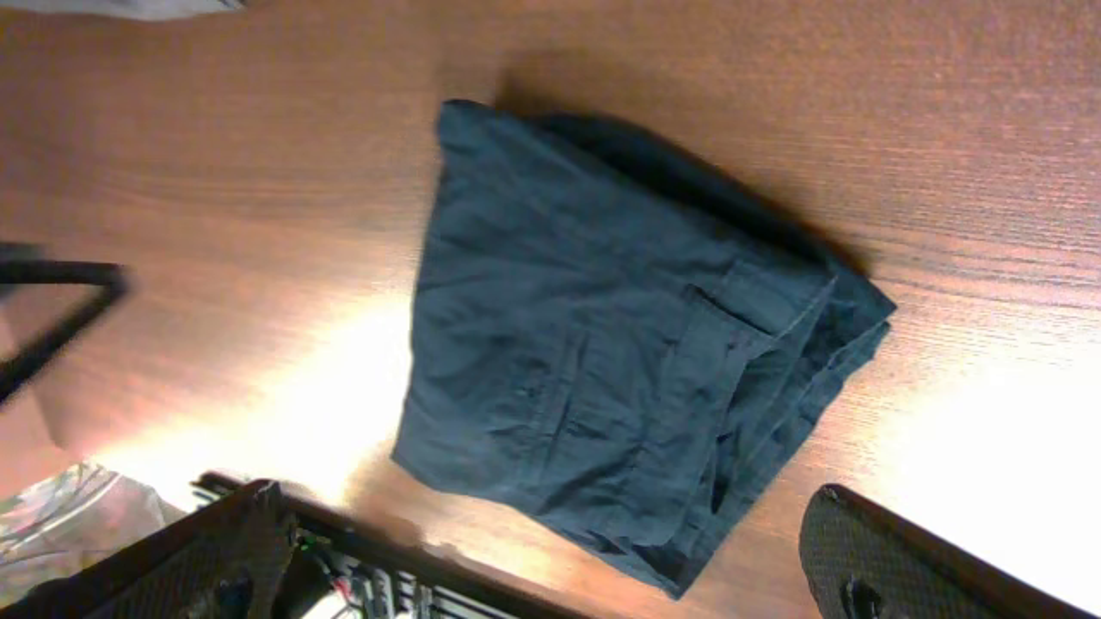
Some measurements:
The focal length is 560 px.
<question>What's the minimum gripper opening that fits around the cloth at (x=647, y=329), in m?</question>
<answer>0.262 m.</answer>
<question>depth from camera for the cloth at (x=647, y=329)
(in m)</question>
<answer>0.321 m.</answer>
